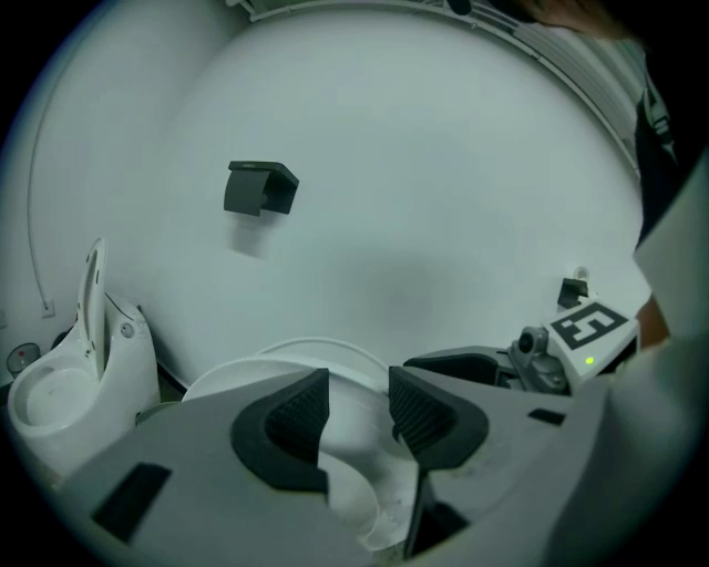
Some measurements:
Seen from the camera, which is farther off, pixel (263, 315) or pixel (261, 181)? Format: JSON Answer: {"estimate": "pixel (263, 315)"}
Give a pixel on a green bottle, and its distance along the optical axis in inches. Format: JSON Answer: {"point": null, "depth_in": null}
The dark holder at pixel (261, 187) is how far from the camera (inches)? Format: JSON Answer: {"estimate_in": 12.9}
